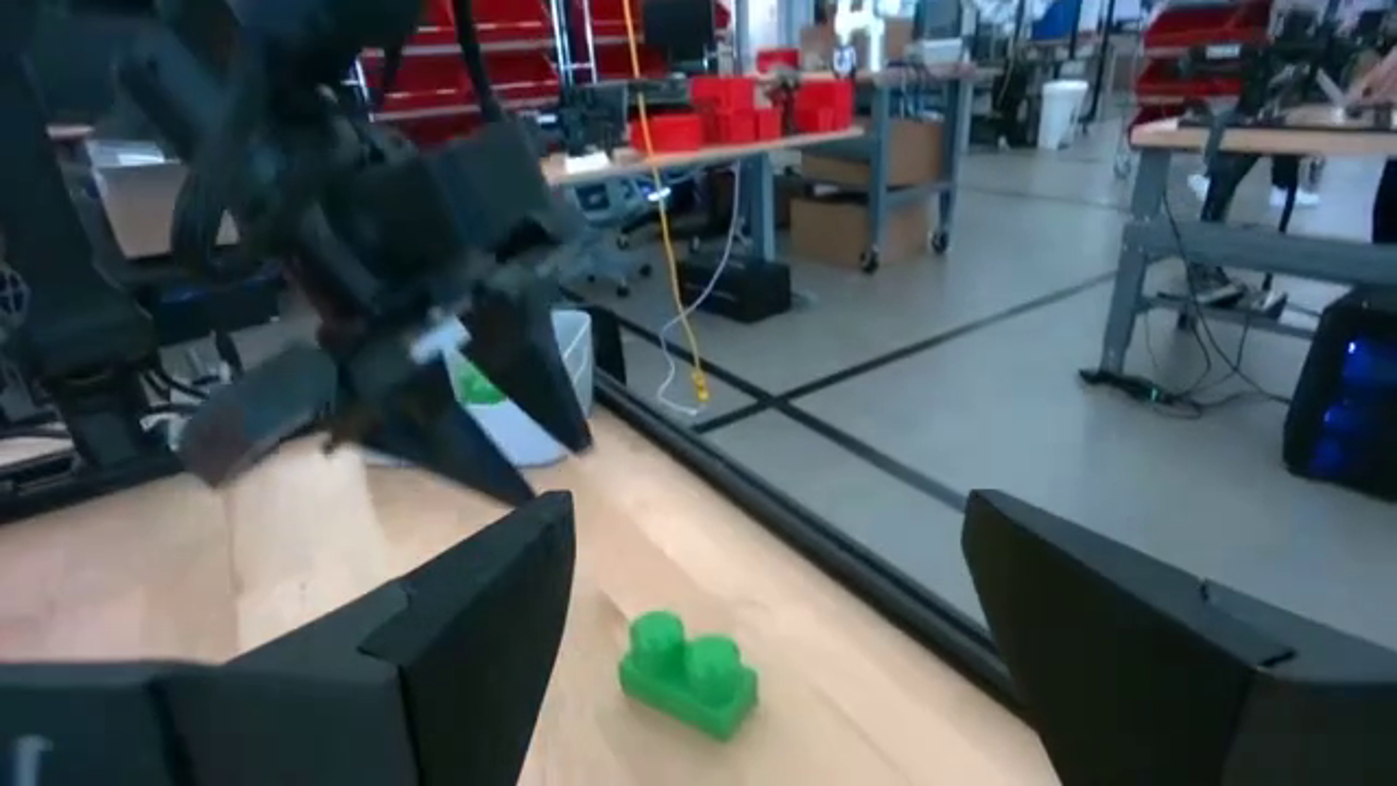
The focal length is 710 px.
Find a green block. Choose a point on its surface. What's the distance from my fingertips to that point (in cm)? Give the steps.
Where the fingertips would meet: at (770, 515), depth: about 10.9 cm
Green block: at (690, 677), depth: about 32.2 cm
Ahead = object depth - fingertip depth = 32.2 - 10.9 = 21.3 cm
Right of the fingertips: about -1.6 cm
Down from the fingertips: about 11.1 cm
Total distance = sqrt(ahead^2 + right^2 + down^2) = sqrt(21.3^2 + (-1.6)^2 + 11.1^2) = 24.1 cm
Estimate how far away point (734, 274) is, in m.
3.18
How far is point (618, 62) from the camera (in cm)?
394.4
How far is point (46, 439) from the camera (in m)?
0.60
